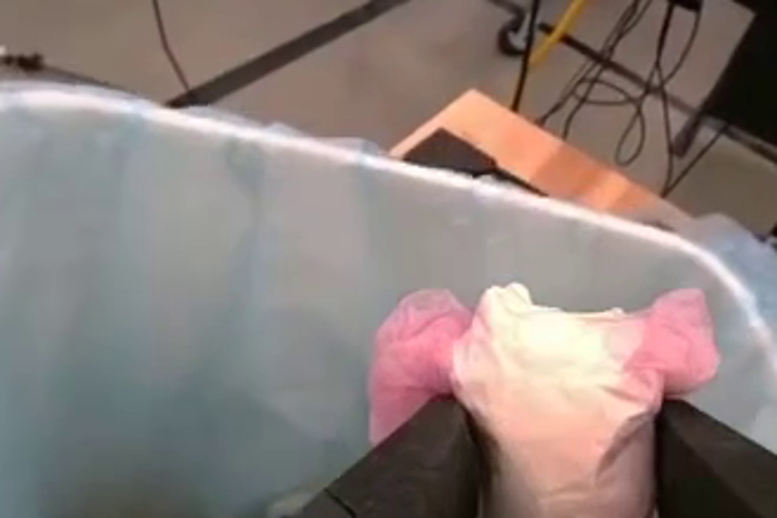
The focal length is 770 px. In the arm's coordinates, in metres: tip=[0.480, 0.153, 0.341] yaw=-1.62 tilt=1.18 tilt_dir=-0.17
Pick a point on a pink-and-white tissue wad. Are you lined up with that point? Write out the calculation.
Pink-and-white tissue wad: pixel (560, 384)
Going straight down, the gripper lands at: (568, 439)
Offset right in the picture ≈ -0.006 m
Offset up in the picture ≈ 0.000 m
Picture right, in the arm's axes = (cos(yaw), sin(yaw)) = (cos(-1.62), sin(-1.62)) = (-0.049, -0.999)
Picture up, in the arm's axes = (-sin(yaw), cos(yaw)) = (0.999, -0.049)
Move = offset right × picture right + offset up × picture up = -0.006 × (-0.049, -0.999) + 0.000 × (0.999, -0.049) = (0.000, 0.006) m
Goal = tip + move = (0.480, 0.153) + (0.000, 0.006) = (0.480, 0.159) m
Distance to move = √(0.000² + 0.006²) = 0.006 m
Lined up (within 0.02 m)? 0.006 < 0.02, so yes
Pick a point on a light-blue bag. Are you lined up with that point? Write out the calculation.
Light-blue bag: pixel (90, 346)
Going straight down, the gripper lands at: (568, 439)
Offset right in the picture ≈ -0.111 m
Offset up in the picture ≈ 0.103 m
Picture right, in the arm's axes = (cos(yaw), sin(yaw)) = (cos(-1.62), sin(-1.62)) = (-0.049, -0.999)
Picture up, in the arm's axes = (-sin(yaw), cos(yaw)) = (0.999, -0.049)
Move = offset right × picture right + offset up × picture up = -0.111 × (-0.049, -0.999) + 0.103 × (0.999, -0.049) = (0.108, 0.106) m
Goal = tip + move = (0.480, 0.153) + (0.108, 0.106) = (0.588, 0.259) m
Distance to move = √(0.108² + 0.106²) = 0.151 m
Lined up (within 0.02 m)? 0.151 ≥ 0.02, so no
